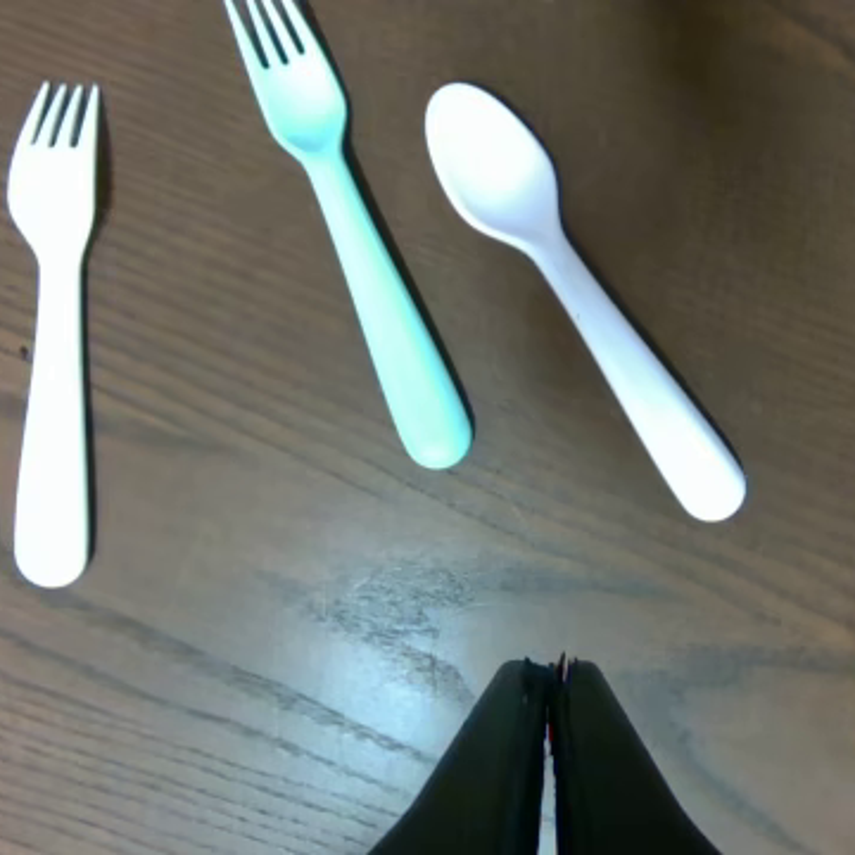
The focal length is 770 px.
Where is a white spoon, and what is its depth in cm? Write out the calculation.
Pixel: (495, 167)
Edges: (440, 89), (724, 516)
Apparent size = √((724 − 440)² + (516 − 89)²) = 513 px
True size ≈ 16.5 cm
Depth = focal length × true size ÷ apparent size = 770 × 16.5 ÷ 513 = 24.8 cm
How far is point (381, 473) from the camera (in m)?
0.251
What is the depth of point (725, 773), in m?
0.257
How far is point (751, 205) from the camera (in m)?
0.250
